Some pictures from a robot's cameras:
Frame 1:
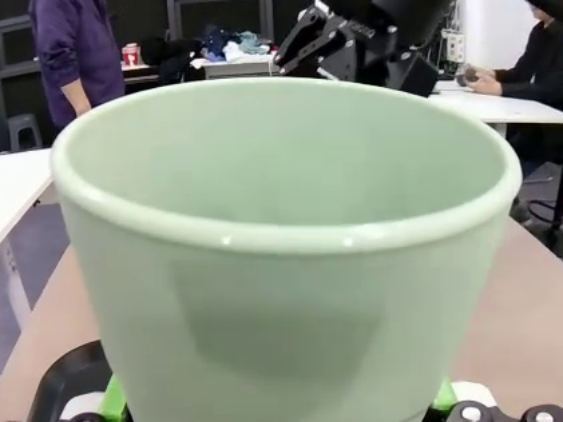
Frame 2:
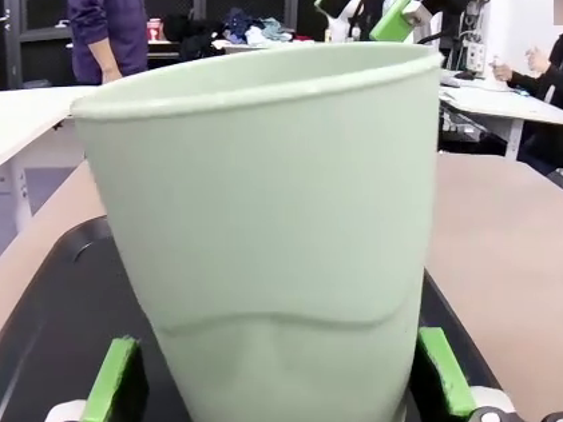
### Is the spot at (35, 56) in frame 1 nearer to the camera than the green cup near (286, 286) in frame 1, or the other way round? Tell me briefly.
The green cup near (286, 286) in frame 1 is closer to the camera.

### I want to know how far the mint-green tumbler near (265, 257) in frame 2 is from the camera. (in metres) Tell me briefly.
It's roughly 0.08 m from the lens.

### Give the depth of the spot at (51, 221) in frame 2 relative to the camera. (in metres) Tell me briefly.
Roughly 0.40 m.

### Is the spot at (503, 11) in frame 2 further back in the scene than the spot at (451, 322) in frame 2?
yes

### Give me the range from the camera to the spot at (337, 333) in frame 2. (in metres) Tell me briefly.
Roughly 0.09 m from the viewpoint.

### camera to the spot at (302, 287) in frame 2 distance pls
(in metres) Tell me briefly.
Maybe 0.09 m.

